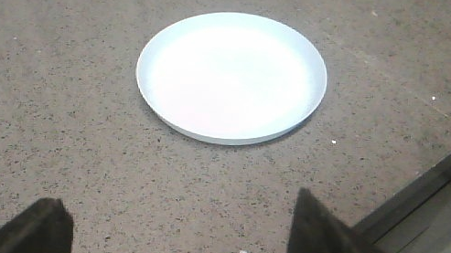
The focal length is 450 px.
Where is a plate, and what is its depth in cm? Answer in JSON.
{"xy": [230, 79], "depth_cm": 44.3}
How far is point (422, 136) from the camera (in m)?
0.39
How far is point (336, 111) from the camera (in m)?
0.41
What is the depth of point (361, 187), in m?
0.36
